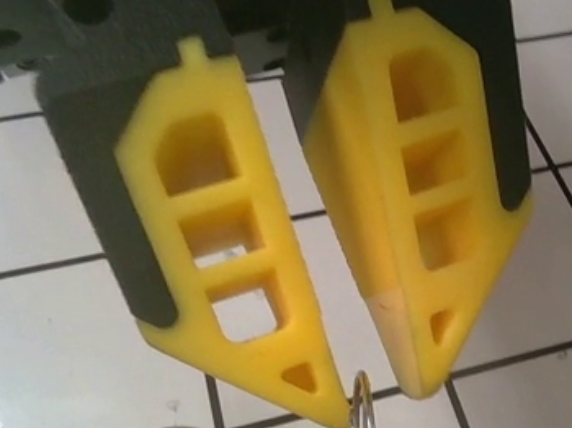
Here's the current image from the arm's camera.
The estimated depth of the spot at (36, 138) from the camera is 36 cm.
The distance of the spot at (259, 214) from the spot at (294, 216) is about 23 cm.
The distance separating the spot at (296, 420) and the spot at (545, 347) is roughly 12 cm.
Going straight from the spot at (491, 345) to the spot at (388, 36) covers 22 cm.
